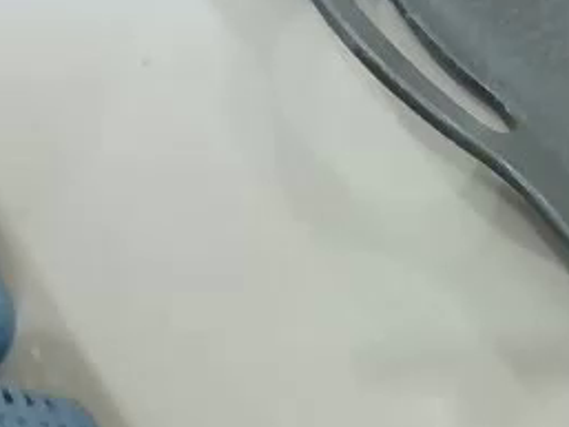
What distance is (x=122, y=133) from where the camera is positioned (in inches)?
11.43

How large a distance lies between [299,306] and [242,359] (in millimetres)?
26

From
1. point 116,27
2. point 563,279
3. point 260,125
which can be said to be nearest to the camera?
point 563,279

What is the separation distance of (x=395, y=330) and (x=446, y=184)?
1.94 inches

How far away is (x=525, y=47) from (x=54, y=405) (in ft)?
0.627

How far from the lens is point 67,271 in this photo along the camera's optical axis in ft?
0.931

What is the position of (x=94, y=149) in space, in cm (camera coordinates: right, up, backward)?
(-7.0, 2.5, -29.2)

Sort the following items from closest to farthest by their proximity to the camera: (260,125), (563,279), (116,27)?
(563,279) → (260,125) → (116,27)

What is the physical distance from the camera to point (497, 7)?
0.259m

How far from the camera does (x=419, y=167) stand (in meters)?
0.257

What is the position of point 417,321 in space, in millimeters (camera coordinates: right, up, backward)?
(41, -33, -245)

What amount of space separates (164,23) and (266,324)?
12.1 cm

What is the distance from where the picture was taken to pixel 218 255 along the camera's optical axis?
0.882 feet

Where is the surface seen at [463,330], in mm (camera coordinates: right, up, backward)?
(55, -35, -241)

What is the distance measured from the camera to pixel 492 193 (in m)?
0.249

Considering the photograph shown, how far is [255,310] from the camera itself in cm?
26.1

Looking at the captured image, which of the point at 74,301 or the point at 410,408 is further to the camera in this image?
the point at 74,301

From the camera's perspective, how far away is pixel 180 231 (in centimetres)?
27.5

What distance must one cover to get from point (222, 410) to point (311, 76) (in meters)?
0.116

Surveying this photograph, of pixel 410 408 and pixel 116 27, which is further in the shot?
pixel 116 27

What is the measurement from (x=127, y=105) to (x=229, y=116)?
4.1 centimetres

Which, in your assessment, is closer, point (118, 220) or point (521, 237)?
point (521, 237)

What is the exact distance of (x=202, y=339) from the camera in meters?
0.263
